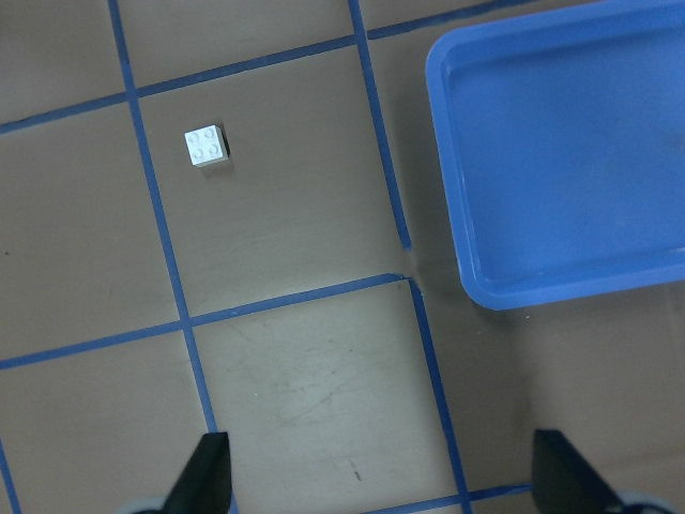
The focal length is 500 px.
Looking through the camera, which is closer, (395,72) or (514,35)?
(514,35)

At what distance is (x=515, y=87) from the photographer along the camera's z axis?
0.485m

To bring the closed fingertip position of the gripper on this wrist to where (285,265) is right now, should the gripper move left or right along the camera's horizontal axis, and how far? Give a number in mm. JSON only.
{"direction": "left", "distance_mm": 75}

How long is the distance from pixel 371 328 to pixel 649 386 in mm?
282

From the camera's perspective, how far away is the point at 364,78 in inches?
19.56

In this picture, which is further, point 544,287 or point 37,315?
point 37,315

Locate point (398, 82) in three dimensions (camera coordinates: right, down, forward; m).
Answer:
(0.053, -0.175, 0.494)

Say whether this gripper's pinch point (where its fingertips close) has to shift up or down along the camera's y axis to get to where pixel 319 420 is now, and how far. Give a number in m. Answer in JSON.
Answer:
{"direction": "down", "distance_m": 0.112}

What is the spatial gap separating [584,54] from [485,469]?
426 mm

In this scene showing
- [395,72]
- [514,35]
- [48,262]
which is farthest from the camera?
[48,262]

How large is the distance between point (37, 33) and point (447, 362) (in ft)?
1.793

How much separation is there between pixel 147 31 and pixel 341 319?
0.358 m

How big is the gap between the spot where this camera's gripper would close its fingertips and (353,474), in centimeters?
40.0

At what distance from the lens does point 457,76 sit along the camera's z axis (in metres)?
0.487

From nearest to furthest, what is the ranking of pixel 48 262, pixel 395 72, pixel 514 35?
1. pixel 514 35
2. pixel 395 72
3. pixel 48 262

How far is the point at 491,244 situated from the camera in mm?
496

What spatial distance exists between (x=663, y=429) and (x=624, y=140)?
0.954ft

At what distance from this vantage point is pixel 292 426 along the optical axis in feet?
1.717

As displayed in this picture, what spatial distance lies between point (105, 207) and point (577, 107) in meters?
0.489

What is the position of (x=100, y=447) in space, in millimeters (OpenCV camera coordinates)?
(-267, 205, 539)

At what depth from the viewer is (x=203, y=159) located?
50.0cm

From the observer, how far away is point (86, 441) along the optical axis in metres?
0.539

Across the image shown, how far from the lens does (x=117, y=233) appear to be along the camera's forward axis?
0.524m

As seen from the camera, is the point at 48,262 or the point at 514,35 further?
the point at 48,262

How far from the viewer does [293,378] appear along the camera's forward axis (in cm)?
52.0

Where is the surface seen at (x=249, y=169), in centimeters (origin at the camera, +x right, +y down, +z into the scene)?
(-9.8, -9.2, 51.0)

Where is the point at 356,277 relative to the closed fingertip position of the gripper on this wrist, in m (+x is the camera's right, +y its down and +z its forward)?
(0.000, -0.038, 0.349)
